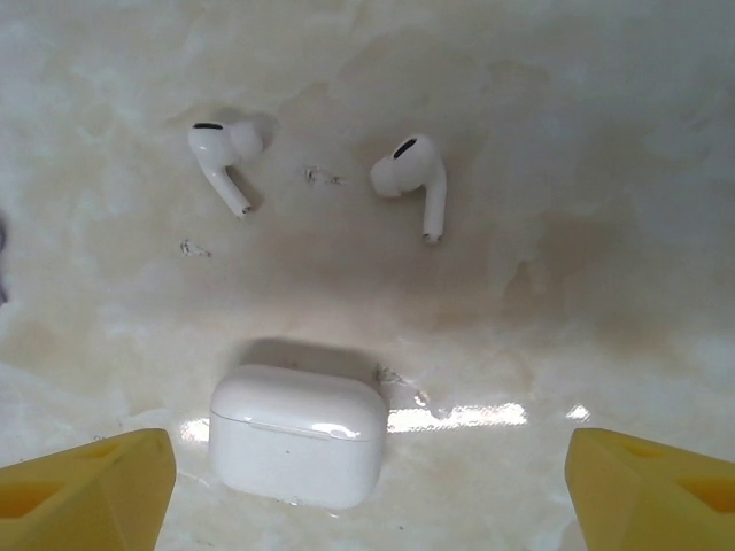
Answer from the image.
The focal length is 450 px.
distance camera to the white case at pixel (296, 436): 5.6 inches
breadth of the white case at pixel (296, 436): 2.2 inches
